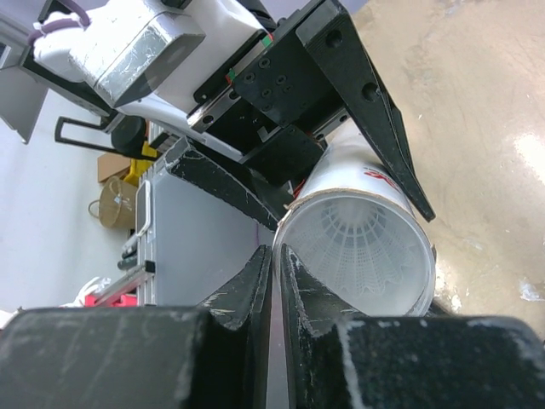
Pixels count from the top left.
The spot at (338, 235) is at a depth of 18.2 centimeters.
The spot at (330, 261) is at a depth of 17.6 centimeters.
The spot at (37, 100) is at a depth of 97.4 centimeters.
The spot at (84, 256) is at a depth of 231.4 centimeters.
The spot at (178, 146) is at a depth of 17.4 centimeters.
The spot at (106, 181) is at a depth of 250.4 centimeters.
From the lens, the spot at (274, 58) is about 15.8 centimeters away.
